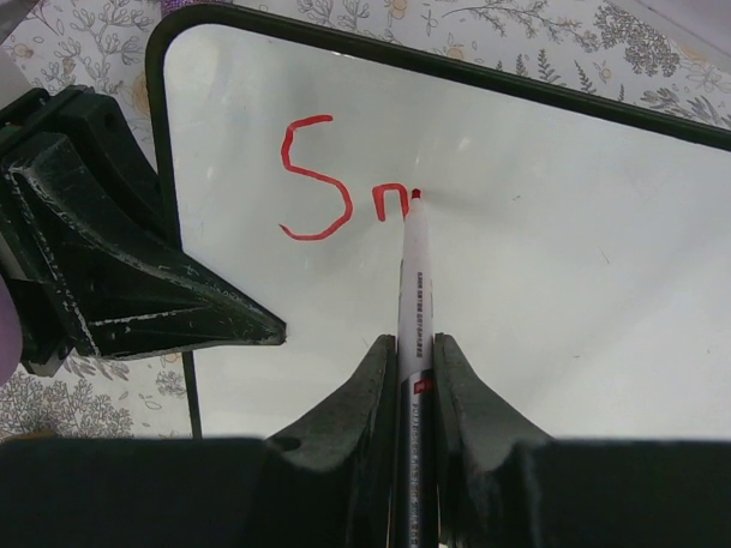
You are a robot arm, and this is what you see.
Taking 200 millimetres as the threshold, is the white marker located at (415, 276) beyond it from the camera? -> No.
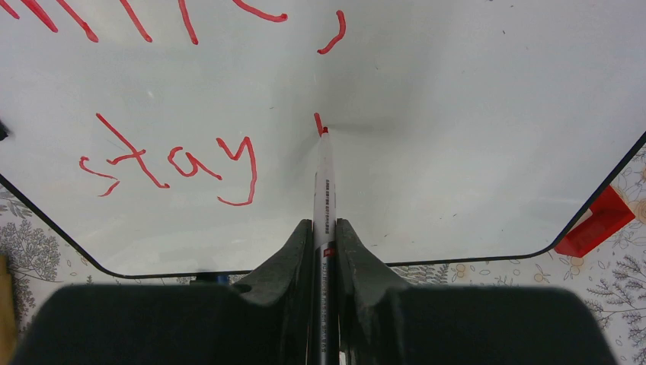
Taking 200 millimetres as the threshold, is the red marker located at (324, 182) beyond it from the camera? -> No.
